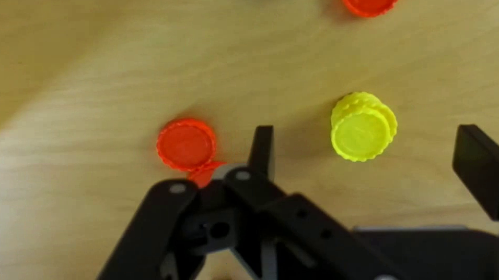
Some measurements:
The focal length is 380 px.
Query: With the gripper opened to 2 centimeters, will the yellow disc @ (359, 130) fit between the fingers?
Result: Nope
